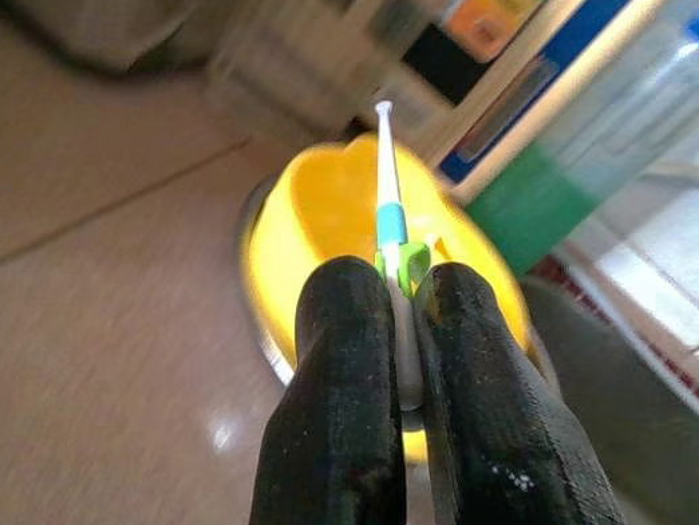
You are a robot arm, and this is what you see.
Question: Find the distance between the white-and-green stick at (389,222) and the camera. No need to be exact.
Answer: 13 cm.

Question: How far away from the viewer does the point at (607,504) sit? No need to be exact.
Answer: 6 cm.

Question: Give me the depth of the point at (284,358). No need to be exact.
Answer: 19 cm.

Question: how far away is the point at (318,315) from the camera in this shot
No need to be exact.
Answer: 8 cm.

